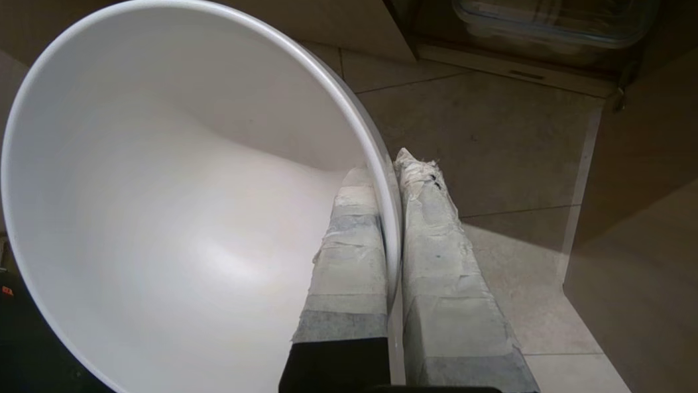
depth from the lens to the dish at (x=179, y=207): 16.4 cm
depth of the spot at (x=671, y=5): 61.4 cm
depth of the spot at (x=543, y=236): 96.4 cm
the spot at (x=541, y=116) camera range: 96.1 cm
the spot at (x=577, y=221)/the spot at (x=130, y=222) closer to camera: the spot at (x=130, y=222)
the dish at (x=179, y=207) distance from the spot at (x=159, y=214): 0.8 cm
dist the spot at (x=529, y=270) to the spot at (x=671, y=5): 58.1 cm
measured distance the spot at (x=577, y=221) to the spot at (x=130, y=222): 95.8 cm
